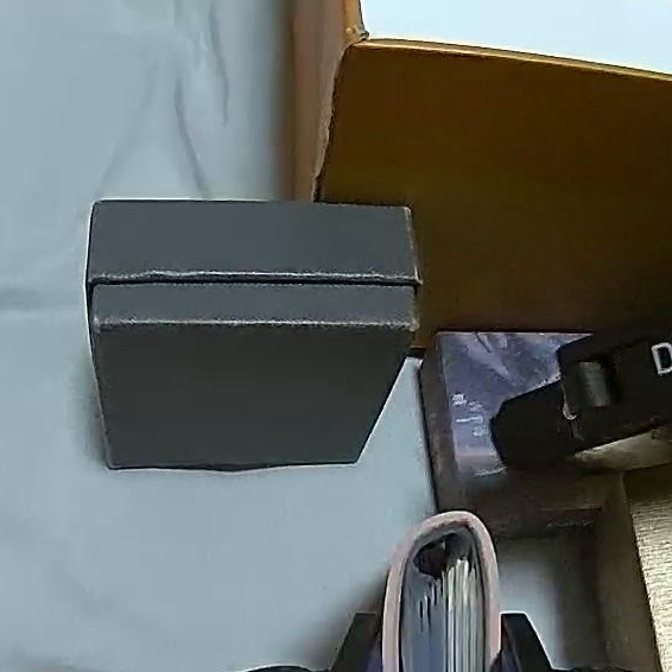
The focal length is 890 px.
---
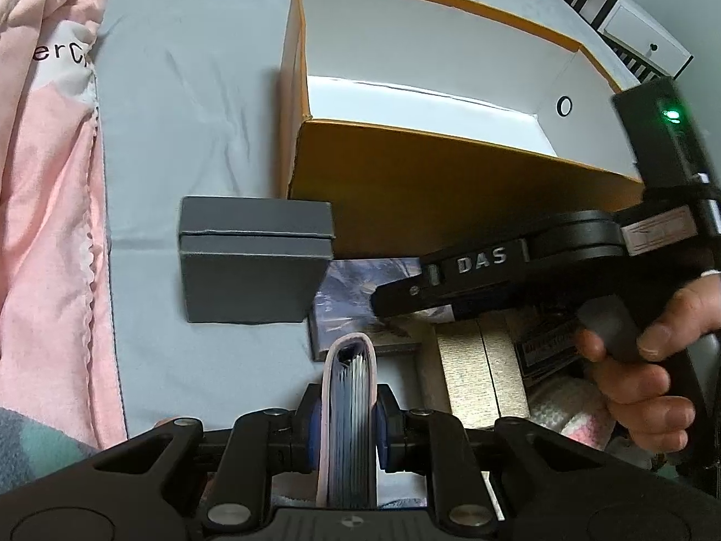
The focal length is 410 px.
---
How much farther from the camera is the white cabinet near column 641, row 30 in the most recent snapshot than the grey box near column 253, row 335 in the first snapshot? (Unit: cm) 68.3 centimetres
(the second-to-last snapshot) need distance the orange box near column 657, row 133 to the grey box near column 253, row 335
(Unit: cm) 10.2 centimetres
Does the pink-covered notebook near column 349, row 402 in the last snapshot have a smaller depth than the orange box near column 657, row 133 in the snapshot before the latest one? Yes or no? yes
